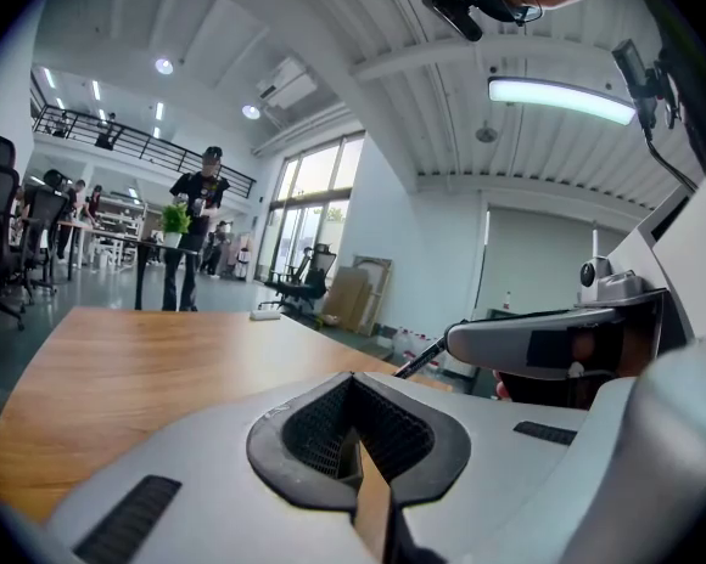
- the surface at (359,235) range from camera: 3.009 m
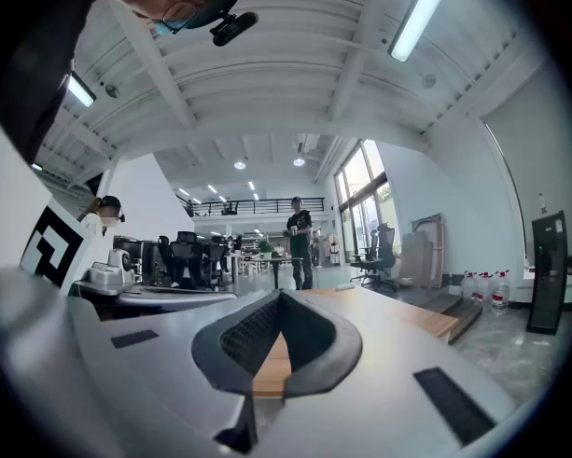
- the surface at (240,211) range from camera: 6.086 m
